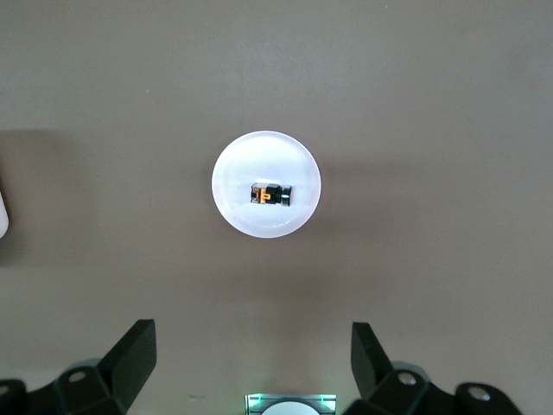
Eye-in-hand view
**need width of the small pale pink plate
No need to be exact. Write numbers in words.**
nineteen centimetres

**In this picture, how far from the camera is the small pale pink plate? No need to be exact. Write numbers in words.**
fifty-nine centimetres

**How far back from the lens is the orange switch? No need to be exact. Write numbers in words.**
fifty-five centimetres

